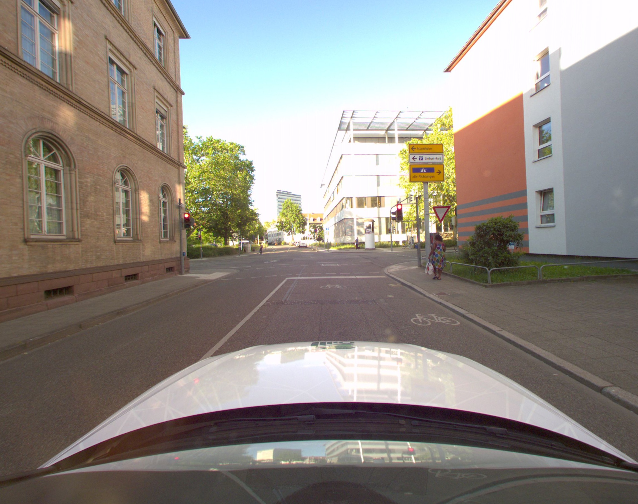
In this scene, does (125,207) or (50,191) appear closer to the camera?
(50,191)

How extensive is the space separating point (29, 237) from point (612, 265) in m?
16.8

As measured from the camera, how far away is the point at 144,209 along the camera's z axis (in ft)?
37.6

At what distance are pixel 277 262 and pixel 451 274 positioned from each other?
13.8m

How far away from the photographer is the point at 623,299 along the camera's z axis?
5186mm

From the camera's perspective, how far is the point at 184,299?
8.52m

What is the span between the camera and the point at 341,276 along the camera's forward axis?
11.5 m

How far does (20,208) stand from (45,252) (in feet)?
3.94

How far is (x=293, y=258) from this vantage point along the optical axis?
24.4 m

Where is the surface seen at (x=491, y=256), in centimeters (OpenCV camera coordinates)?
(579, 15, 868)

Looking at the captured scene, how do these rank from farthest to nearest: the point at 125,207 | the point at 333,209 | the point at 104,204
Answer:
1. the point at 333,209
2. the point at 125,207
3. the point at 104,204

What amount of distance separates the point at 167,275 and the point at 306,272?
6.61m

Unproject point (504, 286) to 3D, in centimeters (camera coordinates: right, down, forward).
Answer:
(523, 95, 733)

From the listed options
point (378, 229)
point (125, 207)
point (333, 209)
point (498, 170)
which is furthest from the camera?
point (333, 209)

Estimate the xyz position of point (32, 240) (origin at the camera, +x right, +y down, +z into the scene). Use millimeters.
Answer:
(-6925, -280, 6760)

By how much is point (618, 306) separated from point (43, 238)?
1315 cm

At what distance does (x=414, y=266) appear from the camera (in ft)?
45.1

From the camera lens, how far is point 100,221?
29.7ft

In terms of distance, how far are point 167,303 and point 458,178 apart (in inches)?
661

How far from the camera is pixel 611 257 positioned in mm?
8478

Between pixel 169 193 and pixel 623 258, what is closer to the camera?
pixel 623 258

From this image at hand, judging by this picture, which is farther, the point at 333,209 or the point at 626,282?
the point at 333,209

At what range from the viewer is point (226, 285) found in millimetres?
10638
